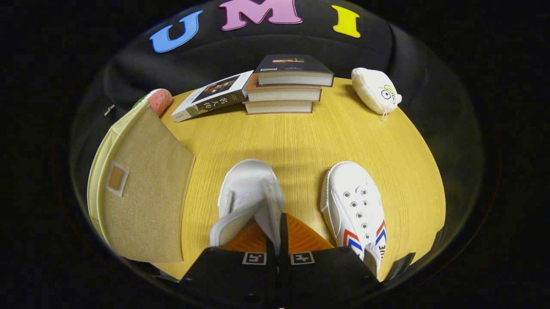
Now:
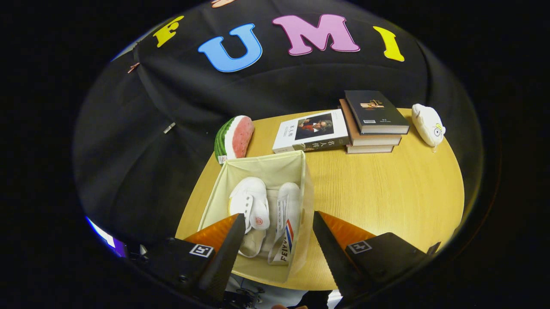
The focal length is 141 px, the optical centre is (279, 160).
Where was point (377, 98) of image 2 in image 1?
[301, 57]
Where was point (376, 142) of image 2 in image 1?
[281, 96]
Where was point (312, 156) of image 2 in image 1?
[206, 120]
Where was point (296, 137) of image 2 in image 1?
[194, 100]
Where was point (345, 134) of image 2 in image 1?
[239, 88]
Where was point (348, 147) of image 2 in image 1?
[245, 105]
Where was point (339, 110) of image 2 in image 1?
[251, 71]
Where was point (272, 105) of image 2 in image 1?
[197, 79]
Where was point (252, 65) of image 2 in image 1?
[185, 43]
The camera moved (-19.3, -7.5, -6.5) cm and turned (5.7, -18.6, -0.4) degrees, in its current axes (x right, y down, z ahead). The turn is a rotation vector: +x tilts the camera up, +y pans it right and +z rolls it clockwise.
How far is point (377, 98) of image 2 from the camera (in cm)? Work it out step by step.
Same point in image 1: (301, 57)
Lens distortion: too large to triangulate
Estimated depth ≈ 40.2 cm
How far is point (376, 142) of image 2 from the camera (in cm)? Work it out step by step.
Same point in image 1: (281, 96)
Lens distortion: too large to triangulate
Estimated depth ≈ 35.4 cm
